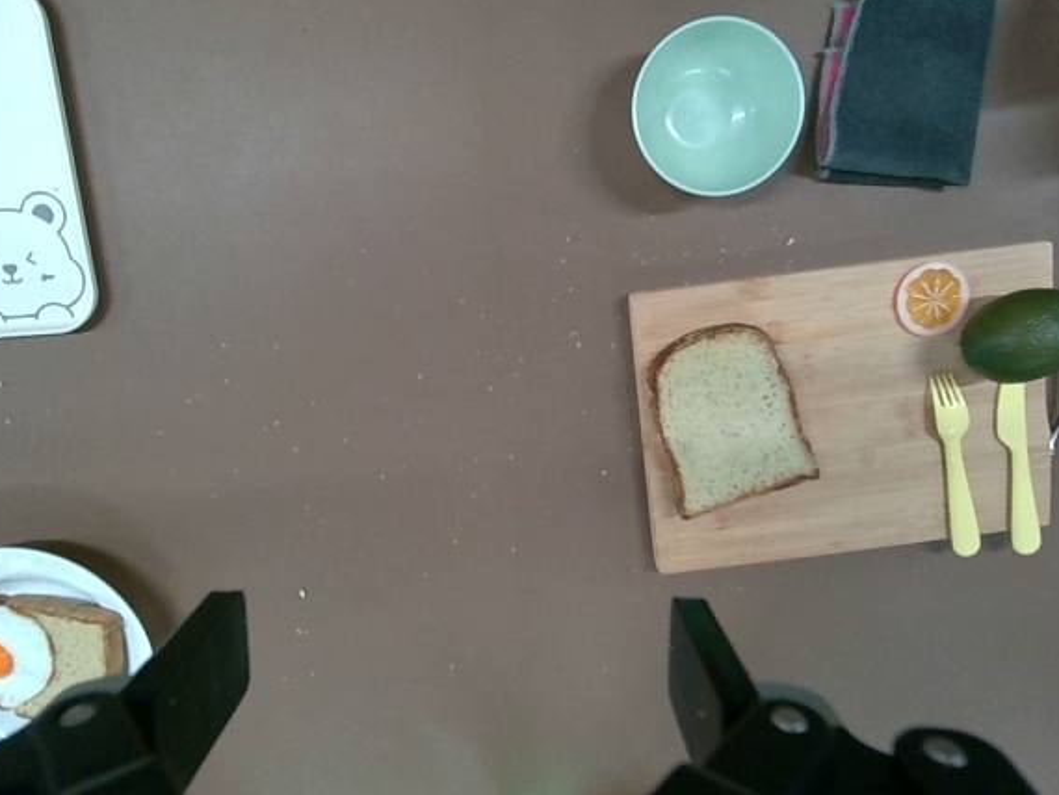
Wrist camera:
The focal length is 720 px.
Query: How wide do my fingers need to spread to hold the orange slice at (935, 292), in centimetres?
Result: approx. 5.7 centimetres
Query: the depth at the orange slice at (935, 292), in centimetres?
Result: approx. 55.3 centimetres
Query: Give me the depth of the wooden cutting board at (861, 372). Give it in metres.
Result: approx. 0.569 metres
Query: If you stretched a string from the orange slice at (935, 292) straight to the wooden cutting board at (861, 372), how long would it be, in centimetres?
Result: approx. 8.2 centimetres
